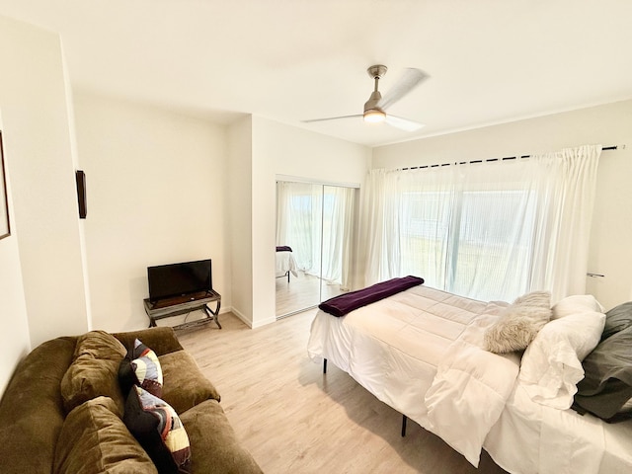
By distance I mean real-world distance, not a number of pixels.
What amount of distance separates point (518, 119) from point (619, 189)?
3.69 feet

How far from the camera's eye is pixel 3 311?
1.22 metres

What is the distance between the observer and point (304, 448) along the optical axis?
5.49ft

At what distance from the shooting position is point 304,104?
2559 mm

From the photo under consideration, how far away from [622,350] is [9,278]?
10.3 ft

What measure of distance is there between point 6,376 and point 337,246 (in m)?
3.51

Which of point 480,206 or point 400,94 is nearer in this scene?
point 400,94

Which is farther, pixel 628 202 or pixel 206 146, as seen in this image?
pixel 206 146

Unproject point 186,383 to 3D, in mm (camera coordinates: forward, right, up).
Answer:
(1573, -804, -908)

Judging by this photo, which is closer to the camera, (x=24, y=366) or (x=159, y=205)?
(x=24, y=366)

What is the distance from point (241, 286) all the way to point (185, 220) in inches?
42.9

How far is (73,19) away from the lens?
145 cm

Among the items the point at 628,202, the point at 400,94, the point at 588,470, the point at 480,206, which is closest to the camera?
the point at 588,470

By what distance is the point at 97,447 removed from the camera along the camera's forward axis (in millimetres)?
813

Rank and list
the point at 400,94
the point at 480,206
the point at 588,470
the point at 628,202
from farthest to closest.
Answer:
the point at 480,206 → the point at 628,202 → the point at 400,94 → the point at 588,470

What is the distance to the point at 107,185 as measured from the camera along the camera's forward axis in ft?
8.55

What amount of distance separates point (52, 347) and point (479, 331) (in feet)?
8.75

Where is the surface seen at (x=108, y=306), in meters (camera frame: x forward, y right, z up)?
(2.74, -2.24, -0.75)

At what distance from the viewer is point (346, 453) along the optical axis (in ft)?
5.40

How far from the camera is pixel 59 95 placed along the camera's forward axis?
1.60 metres

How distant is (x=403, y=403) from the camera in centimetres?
165

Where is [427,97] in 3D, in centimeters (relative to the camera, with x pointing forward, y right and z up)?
(234, 102, 129)
